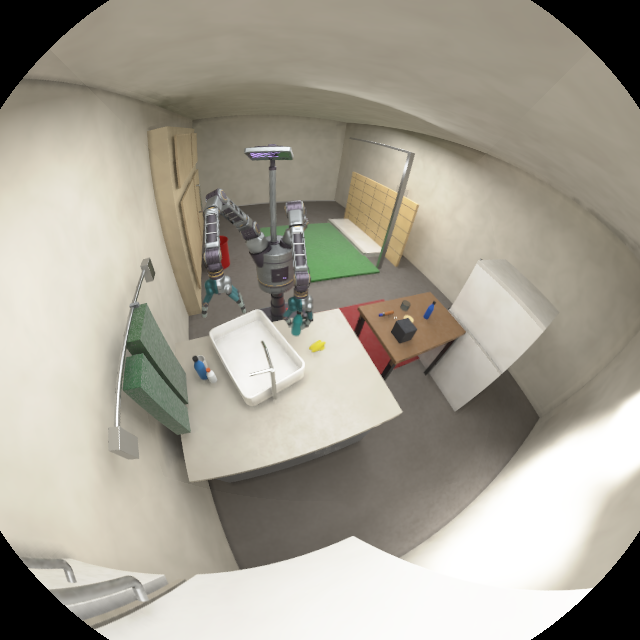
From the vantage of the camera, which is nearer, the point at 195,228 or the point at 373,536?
the point at 373,536

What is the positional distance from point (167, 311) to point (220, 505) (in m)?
1.86

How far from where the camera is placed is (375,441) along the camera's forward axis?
2.04 metres

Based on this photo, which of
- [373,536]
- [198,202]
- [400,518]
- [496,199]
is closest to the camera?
[373,536]

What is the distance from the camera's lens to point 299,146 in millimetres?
5220

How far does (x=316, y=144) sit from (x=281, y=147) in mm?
5816

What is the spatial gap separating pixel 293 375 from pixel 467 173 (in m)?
3.97

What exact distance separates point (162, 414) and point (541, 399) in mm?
4399

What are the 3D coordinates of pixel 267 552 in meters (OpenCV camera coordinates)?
(-0.438, 1.939, 1.189)

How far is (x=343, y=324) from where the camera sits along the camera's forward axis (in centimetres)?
189.0

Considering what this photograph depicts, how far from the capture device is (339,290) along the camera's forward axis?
11.779ft

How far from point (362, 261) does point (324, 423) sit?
3.46m

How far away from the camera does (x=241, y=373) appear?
1.45 meters

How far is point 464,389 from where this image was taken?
7.073 feet

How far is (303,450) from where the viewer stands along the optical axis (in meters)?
1.17

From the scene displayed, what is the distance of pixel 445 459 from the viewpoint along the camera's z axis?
1906 millimetres

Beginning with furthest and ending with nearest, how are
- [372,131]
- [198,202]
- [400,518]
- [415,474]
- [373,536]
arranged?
1. [372,131]
2. [198,202]
3. [415,474]
4. [400,518]
5. [373,536]

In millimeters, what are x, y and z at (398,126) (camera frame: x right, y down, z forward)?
(1513, -3730, 3170)

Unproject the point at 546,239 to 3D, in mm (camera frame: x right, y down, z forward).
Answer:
(3006, -1069, 1872)

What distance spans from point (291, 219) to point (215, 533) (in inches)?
89.93

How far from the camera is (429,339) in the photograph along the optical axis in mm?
1918

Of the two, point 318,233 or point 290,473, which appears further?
point 318,233
